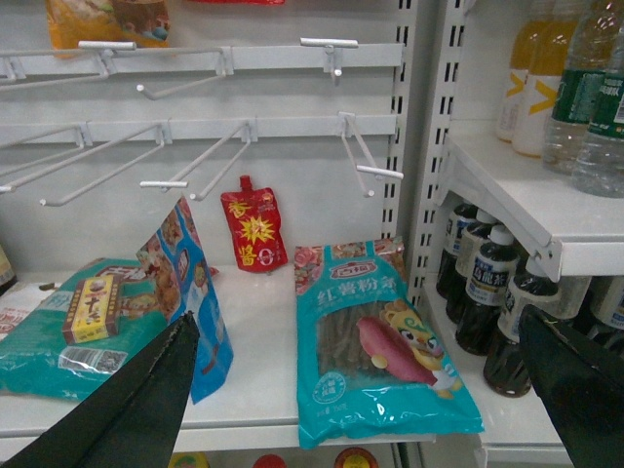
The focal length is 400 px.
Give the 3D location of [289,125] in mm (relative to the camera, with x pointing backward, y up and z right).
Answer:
(-596, 182, -48)

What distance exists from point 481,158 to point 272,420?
42.7cm

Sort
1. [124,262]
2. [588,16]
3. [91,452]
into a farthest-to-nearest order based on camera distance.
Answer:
[124,262], [588,16], [91,452]

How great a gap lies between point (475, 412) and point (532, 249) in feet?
0.625

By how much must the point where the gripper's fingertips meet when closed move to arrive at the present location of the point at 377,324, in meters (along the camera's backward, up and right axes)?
(-0.423, -0.084, 0.068)

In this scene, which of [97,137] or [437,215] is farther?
[437,215]

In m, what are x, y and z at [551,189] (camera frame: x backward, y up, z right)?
(-0.429, 0.061, 0.255)

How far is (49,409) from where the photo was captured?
46.9 centimetres

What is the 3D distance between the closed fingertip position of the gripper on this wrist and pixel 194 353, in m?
0.041

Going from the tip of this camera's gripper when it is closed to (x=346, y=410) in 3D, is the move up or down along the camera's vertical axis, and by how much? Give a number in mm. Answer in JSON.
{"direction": "down", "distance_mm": 159}

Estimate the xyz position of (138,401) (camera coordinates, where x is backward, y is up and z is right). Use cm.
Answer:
(-7.2, -2.9, -3.3)

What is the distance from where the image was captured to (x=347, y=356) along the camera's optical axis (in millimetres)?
489

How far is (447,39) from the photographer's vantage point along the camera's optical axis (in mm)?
570

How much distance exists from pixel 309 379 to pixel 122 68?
493 mm

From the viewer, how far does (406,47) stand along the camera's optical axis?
1.902 feet

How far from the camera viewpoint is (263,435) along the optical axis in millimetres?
449

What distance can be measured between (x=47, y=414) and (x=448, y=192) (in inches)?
24.92

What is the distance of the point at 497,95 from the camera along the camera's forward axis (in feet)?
2.003

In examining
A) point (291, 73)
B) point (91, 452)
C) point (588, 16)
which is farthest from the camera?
point (291, 73)

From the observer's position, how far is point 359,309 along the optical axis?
556 mm

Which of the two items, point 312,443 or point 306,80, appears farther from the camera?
point 306,80

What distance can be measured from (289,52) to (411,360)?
0.442 m

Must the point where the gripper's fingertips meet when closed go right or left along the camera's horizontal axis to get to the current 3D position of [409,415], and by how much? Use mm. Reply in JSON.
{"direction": "right", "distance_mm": 88}

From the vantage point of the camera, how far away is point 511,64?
1.796ft

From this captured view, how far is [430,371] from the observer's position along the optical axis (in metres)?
0.466

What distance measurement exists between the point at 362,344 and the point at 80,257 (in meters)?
0.557

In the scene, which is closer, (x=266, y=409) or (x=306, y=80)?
(x=266, y=409)
